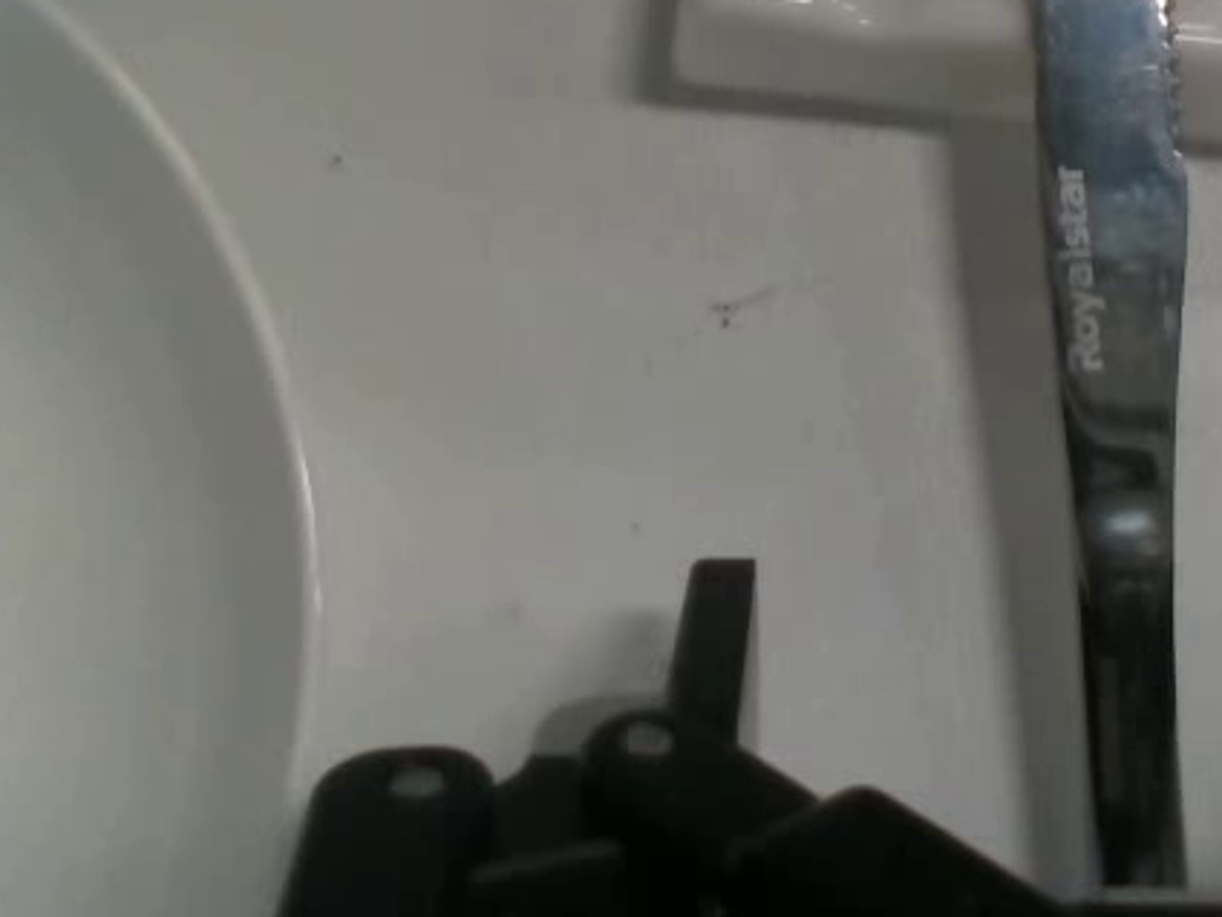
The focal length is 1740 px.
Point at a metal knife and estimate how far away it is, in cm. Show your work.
Position in the image: (1105, 24)
Endpoints: (1051, 265), (1186, 254)
Apparent size = sqrt((1186 - 1051)^2 + (265 - 254)^2) = 135 px
Physical size ≈ 1.7 cm
Depth = focal length * physical size / apparent size = 1740 * 1.7 / 135 = 21.9 cm
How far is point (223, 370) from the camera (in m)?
0.183
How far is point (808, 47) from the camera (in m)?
0.209
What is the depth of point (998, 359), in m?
0.217
